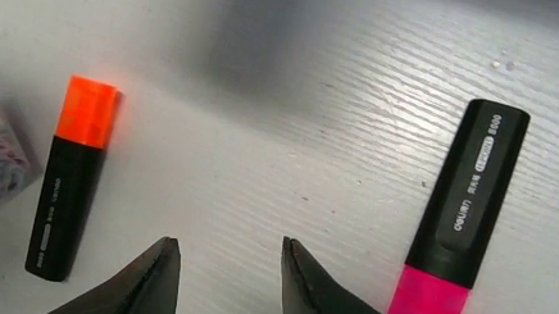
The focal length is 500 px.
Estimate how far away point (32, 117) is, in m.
0.277
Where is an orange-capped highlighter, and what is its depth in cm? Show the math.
Position in the image: (89, 109)
Opposite edges: (43, 277), (96, 82)
Size in the image = sqrt((96 - 43)^2 + (277 - 82)^2) = 202 px
Real size ≈ 10.3 cm
Depth = focal length * real size / size in the image = 500 * 10.3 / 202 = 25.5 cm
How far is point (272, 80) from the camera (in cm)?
23.5
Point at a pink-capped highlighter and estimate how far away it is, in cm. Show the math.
Position in the image: (448, 250)
Opposite edges: (427, 207), (491, 231)
Size in the image = sqrt((491 - 427)^2 + (231 - 207)^2) = 68 px
Real size ≈ 2.5 cm
Depth = focal length * real size / size in the image = 500 * 2.5 / 68 = 18.4 cm
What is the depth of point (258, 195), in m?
0.235
